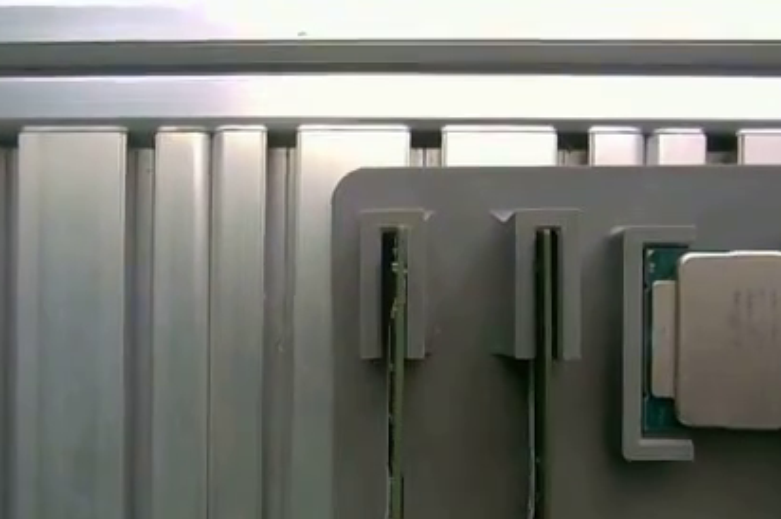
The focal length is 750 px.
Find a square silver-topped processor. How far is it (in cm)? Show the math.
Pixel: (757, 307)
Opposite edges: (754, 429), (757, 253)
Span in pixels = √((757 - 754)² + (429 - 253)²) = 176 px
True span ≈ 4.3 cm
Distance = focal length × true span / span in pixels = 750 × 4.3 / 176 = 18.3 cm
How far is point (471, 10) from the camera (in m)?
0.20
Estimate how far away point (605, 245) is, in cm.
19.5
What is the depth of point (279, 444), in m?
0.21
